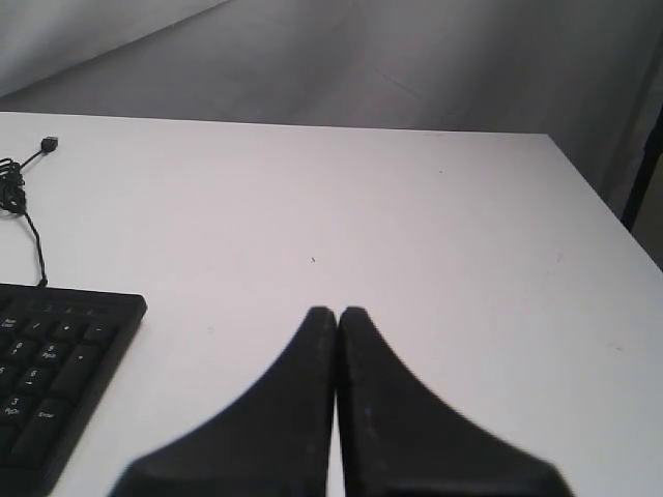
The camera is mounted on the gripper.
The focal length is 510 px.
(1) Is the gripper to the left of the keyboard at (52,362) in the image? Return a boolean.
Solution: False
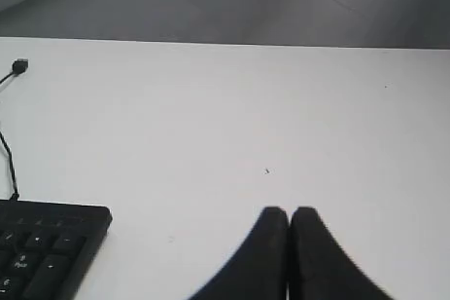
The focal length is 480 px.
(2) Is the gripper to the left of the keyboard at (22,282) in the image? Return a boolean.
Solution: False
